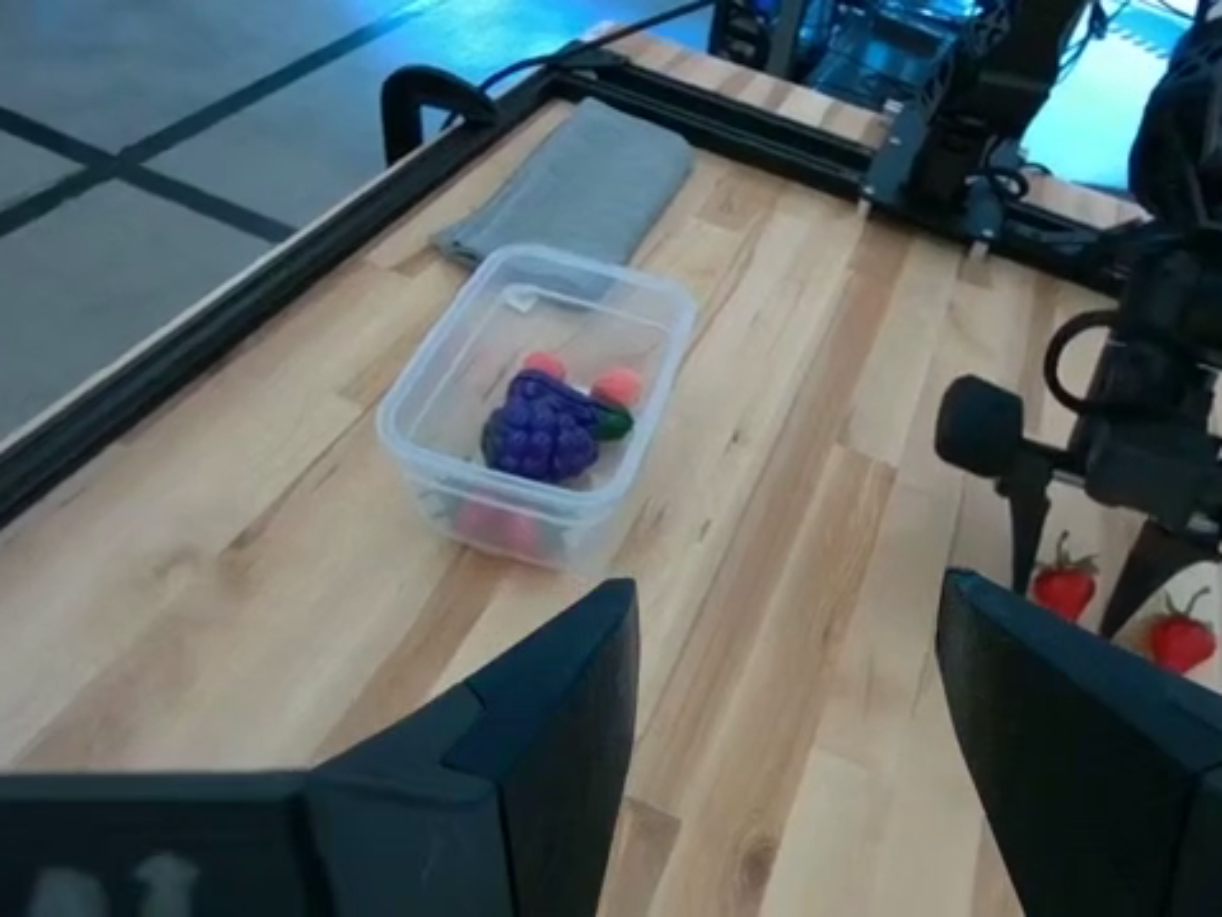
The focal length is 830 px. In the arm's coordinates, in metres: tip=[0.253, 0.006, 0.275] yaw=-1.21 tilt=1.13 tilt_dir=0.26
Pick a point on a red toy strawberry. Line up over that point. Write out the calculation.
Red toy strawberry: at (1185, 638)
Where the gripper would land: below the image
Error right in the image: about 0.311 m
Error up in the image: about 0.185 m
Image right, in the arm's axes = (cos(yaw), sin(yaw)) = (cos(-1.21), sin(-1.21)) = (0.353, -0.936)
Image up, in the arm's axes = (-sin(yaw), cos(yaw)) = (0.936, 0.353)
Move = error right * image right + error up * image up = 0.311 * (0.353, -0.936) + 0.185 * (0.936, 0.353) = (0.283, -0.226) m
Goal = tip + move = (0.253, 0.006) + (0.283, -0.226) = (0.536, -0.220) m
Distance to move = sqrt(0.283^2 + (-0.226)^2) = 0.362 m
Lined up already (within 0.02 m)? 0.362 >= 0.02, so no
